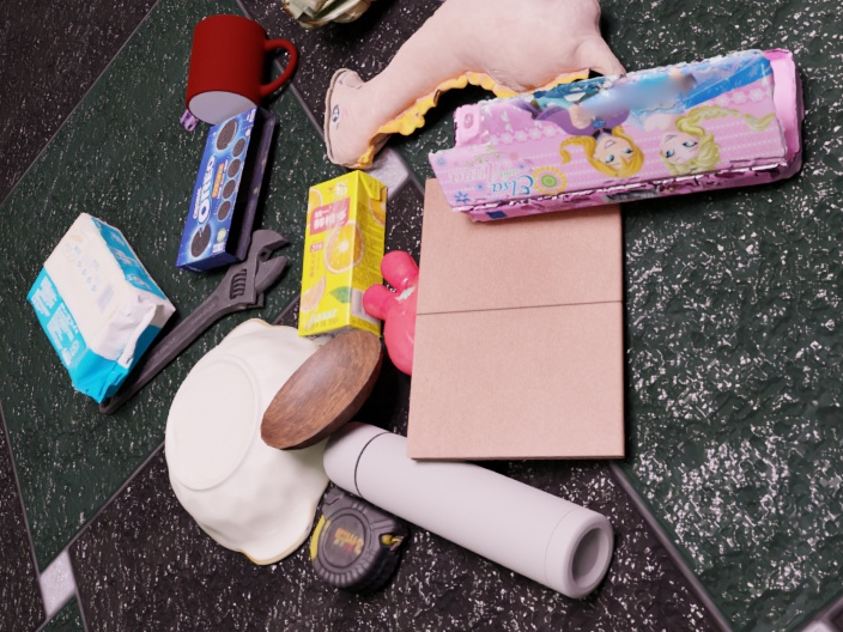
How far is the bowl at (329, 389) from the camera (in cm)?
81.3
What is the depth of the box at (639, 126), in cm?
70.0
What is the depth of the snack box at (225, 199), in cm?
102.4
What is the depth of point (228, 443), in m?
0.869
